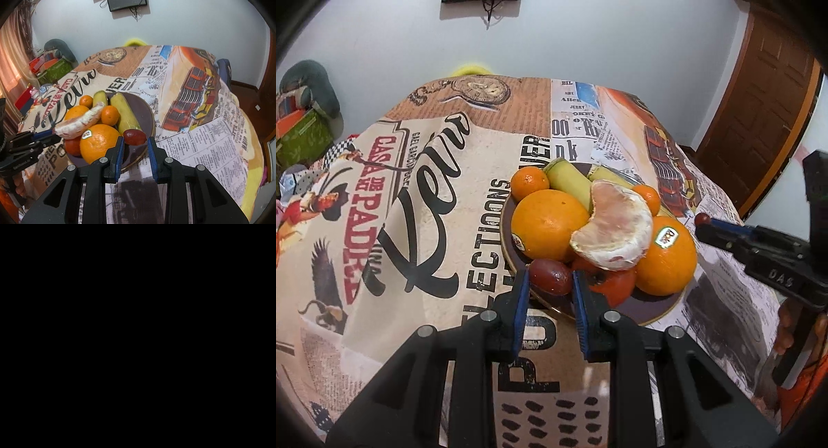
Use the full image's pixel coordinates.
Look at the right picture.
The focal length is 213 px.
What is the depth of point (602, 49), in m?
0.937
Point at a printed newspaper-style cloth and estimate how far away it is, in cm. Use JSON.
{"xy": [431, 207], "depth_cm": 18.5}
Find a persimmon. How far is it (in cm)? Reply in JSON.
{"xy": [614, 286], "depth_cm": 12.8}
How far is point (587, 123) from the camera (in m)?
0.357
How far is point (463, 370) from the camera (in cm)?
4.6
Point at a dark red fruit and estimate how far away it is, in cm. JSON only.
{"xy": [550, 281], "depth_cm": 11.5}
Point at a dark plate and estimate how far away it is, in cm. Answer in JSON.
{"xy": [655, 307], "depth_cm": 15.0}
